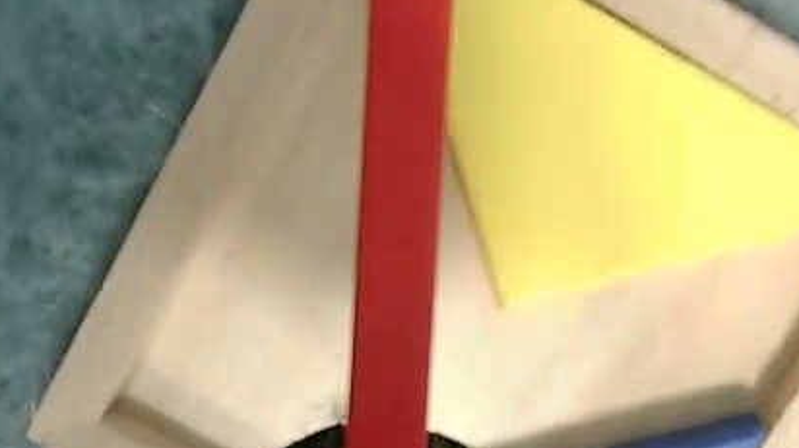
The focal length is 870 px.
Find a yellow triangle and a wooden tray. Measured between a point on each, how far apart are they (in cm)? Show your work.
Yellow triangle: at (609, 160), depth ≈ 14.2 cm
Wooden tray: at (208, 357), depth ≈ 15.6 cm
Difference in the image plane ≈ 7.6 cm
Depth difference = 15.6 - 14.2 = 1.4 cm
Total distance = √(difference in the image plane² + depth difference²) = √(7.6² + 1.4²) = 7.7 cm
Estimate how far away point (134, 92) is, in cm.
15.0
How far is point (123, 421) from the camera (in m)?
0.153
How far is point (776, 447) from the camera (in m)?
0.152
